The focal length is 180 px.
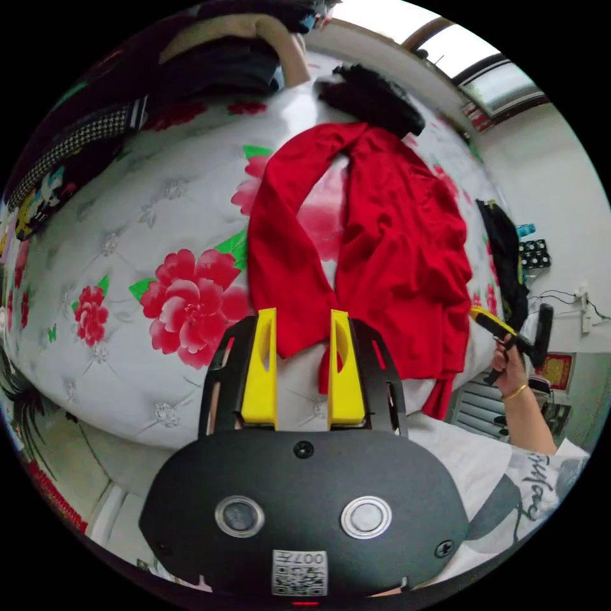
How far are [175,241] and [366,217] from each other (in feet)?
1.035

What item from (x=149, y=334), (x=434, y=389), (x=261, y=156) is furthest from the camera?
(x=434, y=389)

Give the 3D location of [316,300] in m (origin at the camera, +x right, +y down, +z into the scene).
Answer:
(0.011, -0.016, 0.252)

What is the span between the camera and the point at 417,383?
311 millimetres

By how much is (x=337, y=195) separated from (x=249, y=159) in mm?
179

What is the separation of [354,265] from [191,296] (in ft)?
0.831

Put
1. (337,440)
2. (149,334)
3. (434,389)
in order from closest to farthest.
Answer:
(337,440) → (149,334) → (434,389)

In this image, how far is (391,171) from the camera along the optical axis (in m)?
0.343

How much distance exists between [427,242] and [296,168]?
1.036 ft

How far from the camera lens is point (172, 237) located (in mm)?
211

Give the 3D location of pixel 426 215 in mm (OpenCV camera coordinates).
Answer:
(296, -240, 356)

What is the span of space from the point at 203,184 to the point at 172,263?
0.144 meters

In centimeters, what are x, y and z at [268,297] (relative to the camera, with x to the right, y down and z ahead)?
(-5.3, -1.8, 23.7)

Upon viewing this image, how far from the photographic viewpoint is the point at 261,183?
0.244 meters

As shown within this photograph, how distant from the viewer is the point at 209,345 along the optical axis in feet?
0.720

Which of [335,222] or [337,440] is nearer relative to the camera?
[337,440]

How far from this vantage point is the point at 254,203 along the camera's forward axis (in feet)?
0.798

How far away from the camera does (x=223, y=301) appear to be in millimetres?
230

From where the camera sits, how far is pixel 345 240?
0.285 meters

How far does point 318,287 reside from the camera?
25.3 centimetres

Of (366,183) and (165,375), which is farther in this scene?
(366,183)

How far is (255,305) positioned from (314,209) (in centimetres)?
18.8

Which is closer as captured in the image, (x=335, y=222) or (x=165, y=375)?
(x=165, y=375)
